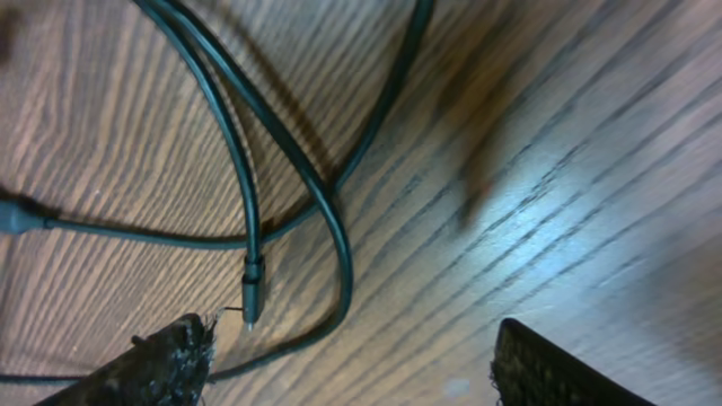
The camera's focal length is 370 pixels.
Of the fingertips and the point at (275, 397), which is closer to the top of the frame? the fingertips
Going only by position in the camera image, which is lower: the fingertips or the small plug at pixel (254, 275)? the fingertips
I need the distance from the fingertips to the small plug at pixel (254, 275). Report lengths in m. 0.050
